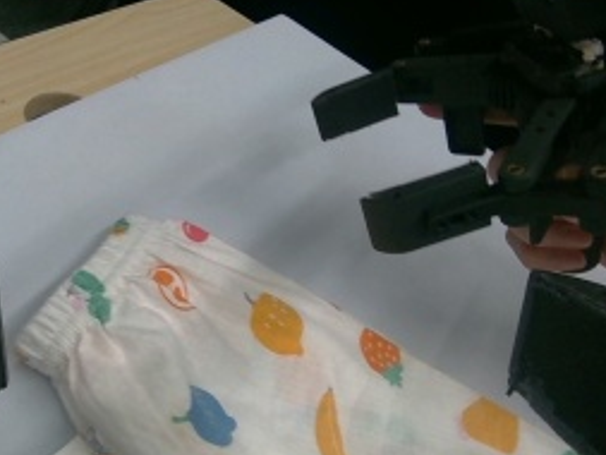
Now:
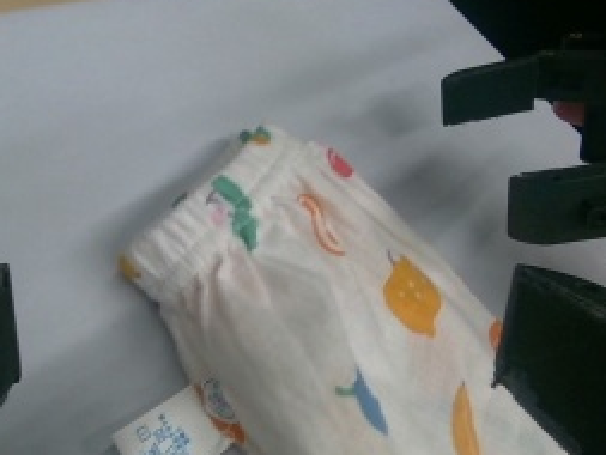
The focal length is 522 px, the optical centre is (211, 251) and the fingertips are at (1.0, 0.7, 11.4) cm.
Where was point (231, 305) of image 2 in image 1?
[87, 370]
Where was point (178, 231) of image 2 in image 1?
[46, 321]
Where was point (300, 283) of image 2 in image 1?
[144, 341]
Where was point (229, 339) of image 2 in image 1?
[88, 396]
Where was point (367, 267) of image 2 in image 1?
[229, 310]
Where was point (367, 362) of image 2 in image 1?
[226, 390]
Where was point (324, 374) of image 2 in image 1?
[162, 409]
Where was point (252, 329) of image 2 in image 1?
[104, 385]
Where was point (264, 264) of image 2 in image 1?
[116, 332]
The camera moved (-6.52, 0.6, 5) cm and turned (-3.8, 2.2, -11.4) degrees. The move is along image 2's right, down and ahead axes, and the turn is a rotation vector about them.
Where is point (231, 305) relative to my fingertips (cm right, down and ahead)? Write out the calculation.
Match in image 1: (87, 370)
Lens distortion: small
With the camera's turn undone = (87, 370) rotated by (3.8, -2.2, 11.4) degrees = (50, 307)
Shift in x = 50 - 231 = -181 px
Pixels from centre = 50 - 211 = -161 px
Depth = (focal length * move right - pixels from centre * move ahead) / shift = (522 * (-6.52) - (-161) * 5) / (-181) = (-3403.44 - (-805)) / (-181) = -2598.44 / (-181) = 14.4 cm
Right of the camera = (x - centre x) * depth / focal length = (231 - 211) * 14.4 / 522 = 0.6 cm
Down from the camera = (y - centre y) * depth / focal length = (305 - 251) * 14.4 / 522 = 1.5 cm
Offset = (right, down, depth) - fingertips = (0.6, 1.5, 14.4) - (1.0, 0.7, 11.4) = (-0.4, 0.8, 3.0) cm
Between the fingers? no
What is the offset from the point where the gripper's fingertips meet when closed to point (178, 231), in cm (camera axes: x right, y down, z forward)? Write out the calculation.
Match in image 1: (46, 321)
Lens distortion: small
With the camera's turn undone = (46, 321) rotated by (3.8, -2.2, 11.4) degrees = (17, 251)
Shift in x = 17 - 178 = -161 px
Pixels from centre = 17 - 211 = -194 px
Depth = (focal length * move right - pixels from centre * move ahead) / shift = (522 * (-6.52) - (-194) * 5) / (-161) = (-3403.44 - (-970)) / (-161) = -2433.44 / (-161) = 15.1 cm
Right of the camera = (x - centre x) * depth / focal length = (178 - 211) * 15.1 / 522 = -1.0 cm
Down from the camera = (y - centre y) * depth / focal length = (231 - 251) * 15.1 / 522 = -0.6 cm
Offset = (right, down, depth) - fingertips = (-1.0, -0.6, 15.1) - (1.0, 0.7, 11.4) = (-2.0, -1.3, 3.7) cm
Between the fingers? no
